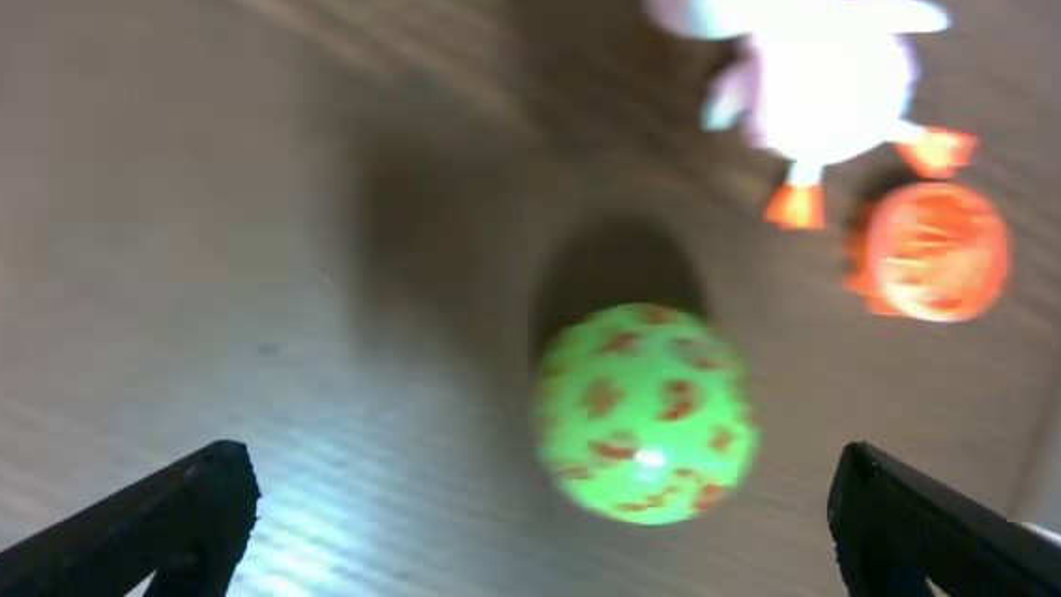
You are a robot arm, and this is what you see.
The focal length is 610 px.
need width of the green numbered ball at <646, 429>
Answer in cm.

I'd say 6.1 cm.

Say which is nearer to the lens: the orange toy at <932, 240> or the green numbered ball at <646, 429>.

That's the green numbered ball.

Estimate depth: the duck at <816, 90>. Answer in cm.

20.3 cm.

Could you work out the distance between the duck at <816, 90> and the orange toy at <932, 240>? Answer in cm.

Around 7.4 cm.

